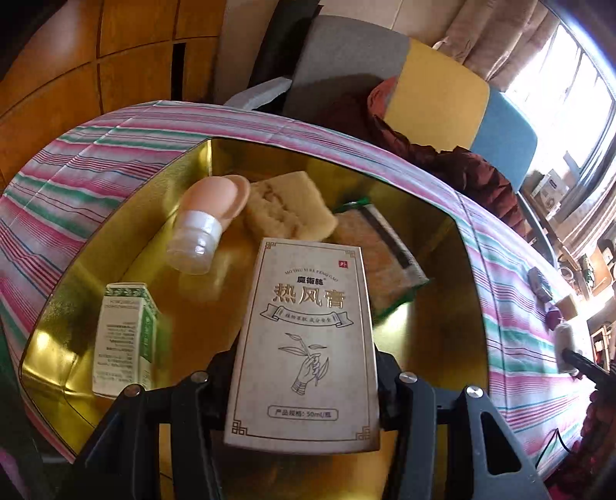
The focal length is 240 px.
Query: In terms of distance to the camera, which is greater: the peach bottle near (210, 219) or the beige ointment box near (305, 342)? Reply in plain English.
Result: The farther one is the peach bottle.
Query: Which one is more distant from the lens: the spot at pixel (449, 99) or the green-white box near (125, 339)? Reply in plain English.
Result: Probably the spot at pixel (449, 99).
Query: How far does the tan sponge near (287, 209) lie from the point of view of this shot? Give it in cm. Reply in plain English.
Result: Estimated at 18 cm.
